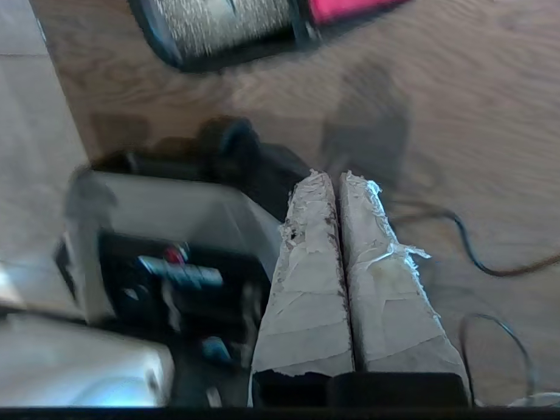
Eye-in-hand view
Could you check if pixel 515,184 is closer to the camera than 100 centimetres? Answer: Yes.
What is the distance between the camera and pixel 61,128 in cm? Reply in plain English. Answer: Measured from the camera, pixel 61,128 is 80.2 centimetres away.
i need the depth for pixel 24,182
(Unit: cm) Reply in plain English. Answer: In this image, the depth of pixel 24,182 is roughly 92.1 centimetres.
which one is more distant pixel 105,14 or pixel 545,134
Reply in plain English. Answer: Comparing pixel 105,14 with pixel 545,134, the object at greater depth is pixel 105,14.
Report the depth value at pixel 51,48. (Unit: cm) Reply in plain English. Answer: In camera coordinates, pixel 51,48 has a depth of 71.9 centimetres.
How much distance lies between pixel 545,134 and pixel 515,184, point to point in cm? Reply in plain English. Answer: The direct distance between pixel 545,134 and pixel 515,184 works out to 7.9 centimetres.
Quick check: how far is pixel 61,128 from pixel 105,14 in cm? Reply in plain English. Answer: In the real scene, pixel 61,128 and pixel 105,14 are separated by 26.5 centimetres, point to point.
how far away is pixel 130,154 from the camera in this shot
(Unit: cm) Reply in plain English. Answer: Pixel 130,154 appears at a camera distance of 76.6 centimetres.
